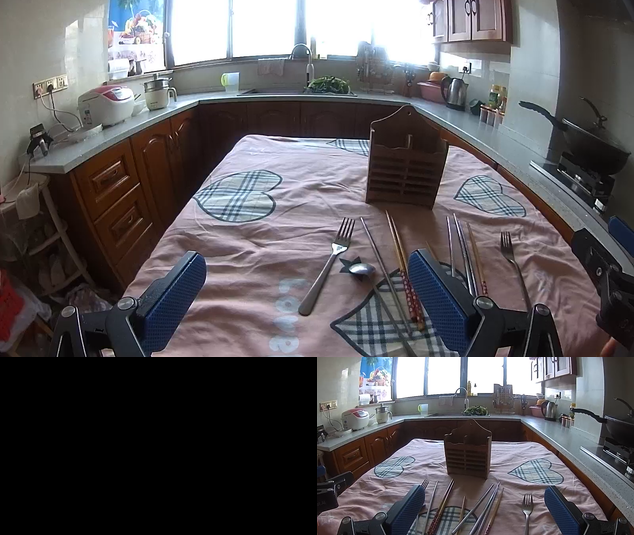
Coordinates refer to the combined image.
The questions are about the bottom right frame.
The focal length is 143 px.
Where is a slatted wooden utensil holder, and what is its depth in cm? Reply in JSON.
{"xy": [468, 453], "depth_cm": 44.5}
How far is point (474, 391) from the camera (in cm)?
204.5
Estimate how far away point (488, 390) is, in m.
2.153
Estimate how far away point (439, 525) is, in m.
0.263
